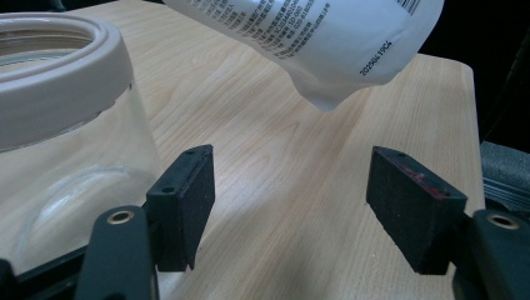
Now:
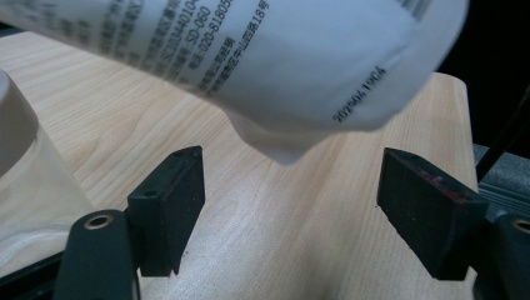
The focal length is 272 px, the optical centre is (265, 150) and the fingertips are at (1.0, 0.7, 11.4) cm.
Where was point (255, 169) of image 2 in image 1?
[282, 132]
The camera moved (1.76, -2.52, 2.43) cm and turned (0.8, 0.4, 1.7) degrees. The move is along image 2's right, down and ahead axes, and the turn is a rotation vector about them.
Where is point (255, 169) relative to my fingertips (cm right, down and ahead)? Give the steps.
In image 1: (282, 132)
Lens distortion: small
With the camera's turn undone = (282, 132) rotated by (-0.8, -0.4, -1.7) degrees = (280, 135)
Parallax in y = 135 - 169 = -34 px
Pixels from centre = 135 - 150 = -15 px
Depth = (focal length * move down - pixels from centre * move ahead) / parallax = (272 * (-2.52) - (-15) * 2.43) / (-34) = (-685.44 - (-36.45)) / (-34) = -648.99 / (-34) = 19.1 cm
Right of the camera = (x - centre x) * depth / focal length = (255 - 265) * 19.1 / 272 = -0.7 cm
Down from the camera = (y - centre y) * depth / focal length = (169 - 150) * 19.1 / 272 = 1.3 cm
From the fingertips = (right, down, depth) - fingertips = (-0.7, 1.3, 19.1) - (1.0, 0.7, 11.4) = (-1.7, 0.6, 7.7) cm
Between the fingers? no
